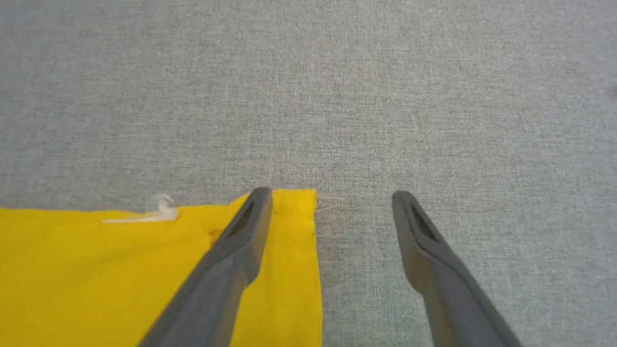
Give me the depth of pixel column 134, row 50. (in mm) 156 millimeters
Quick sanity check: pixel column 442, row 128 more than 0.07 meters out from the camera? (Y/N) Y
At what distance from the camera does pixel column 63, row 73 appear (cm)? 15 centimeters
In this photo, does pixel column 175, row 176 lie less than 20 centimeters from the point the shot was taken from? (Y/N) Y
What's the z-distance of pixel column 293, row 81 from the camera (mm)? 150 millimeters
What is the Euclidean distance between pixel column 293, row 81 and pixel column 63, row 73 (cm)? 11 centimeters
